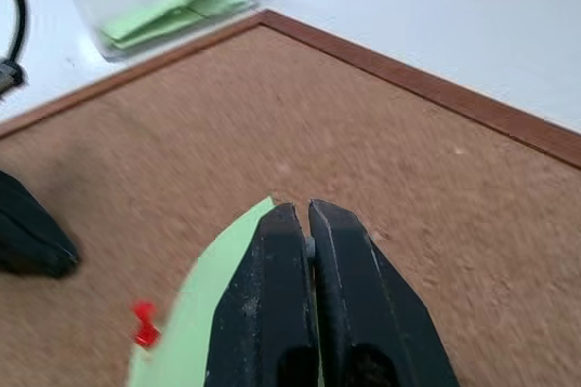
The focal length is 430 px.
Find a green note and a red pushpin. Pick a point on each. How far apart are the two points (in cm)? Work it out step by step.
Green note: pixel (167, 373), depth ≈ 12.1 cm
Red pushpin: pixel (148, 333), depth ≈ 13.4 cm
Offset in the image plane ≈ 1.1 cm
Depth offset = 13.4 - 12.1 = 1.3 cm
Straight-line distance = √(offset in the image plane² + depth offset²) = √(1.1² + 1.3²) = 1.7 cm
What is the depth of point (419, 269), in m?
0.140
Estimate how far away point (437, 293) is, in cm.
13.3
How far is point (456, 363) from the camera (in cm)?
11.7
